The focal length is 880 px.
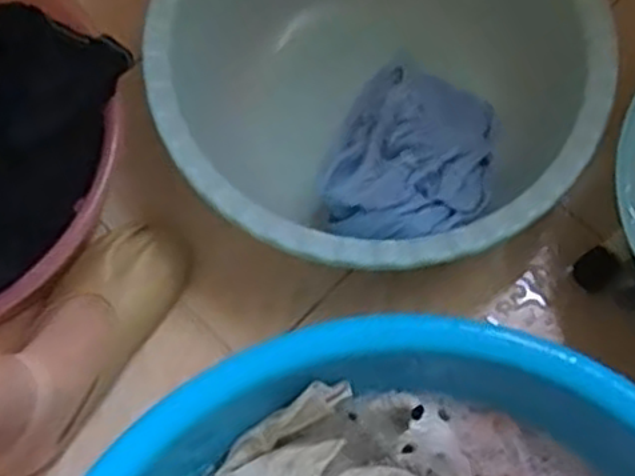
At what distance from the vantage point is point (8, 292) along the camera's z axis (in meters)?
0.662

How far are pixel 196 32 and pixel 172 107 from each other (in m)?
0.093

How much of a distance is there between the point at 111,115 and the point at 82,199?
7.0 cm

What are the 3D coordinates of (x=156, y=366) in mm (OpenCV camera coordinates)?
(-138, 110, 766)

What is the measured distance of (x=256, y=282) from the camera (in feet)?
2.573

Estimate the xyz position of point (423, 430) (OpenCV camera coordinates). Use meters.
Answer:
(0.076, 0.138, 0.636)

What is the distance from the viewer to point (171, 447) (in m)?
0.584

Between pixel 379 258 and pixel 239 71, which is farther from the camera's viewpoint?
pixel 239 71

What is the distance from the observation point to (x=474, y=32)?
0.819 m

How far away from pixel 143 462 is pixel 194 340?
0.203 meters

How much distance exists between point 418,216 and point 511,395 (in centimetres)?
16.3

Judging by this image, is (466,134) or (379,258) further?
(466,134)

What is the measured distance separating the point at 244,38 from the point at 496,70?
24.0cm

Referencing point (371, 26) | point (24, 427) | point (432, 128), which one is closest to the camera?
point (24, 427)

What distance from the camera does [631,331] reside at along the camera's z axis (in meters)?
0.751

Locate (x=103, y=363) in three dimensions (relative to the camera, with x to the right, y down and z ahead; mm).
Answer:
(-176, 103, 737)

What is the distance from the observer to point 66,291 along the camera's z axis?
2.476 feet

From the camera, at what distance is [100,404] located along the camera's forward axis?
745 millimetres

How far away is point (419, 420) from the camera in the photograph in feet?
2.085

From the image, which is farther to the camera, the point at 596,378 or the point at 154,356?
the point at 154,356

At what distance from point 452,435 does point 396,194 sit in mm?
197

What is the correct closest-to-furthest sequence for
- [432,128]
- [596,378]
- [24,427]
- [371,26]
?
[596,378]
[24,427]
[432,128]
[371,26]

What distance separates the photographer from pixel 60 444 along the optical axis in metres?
0.729
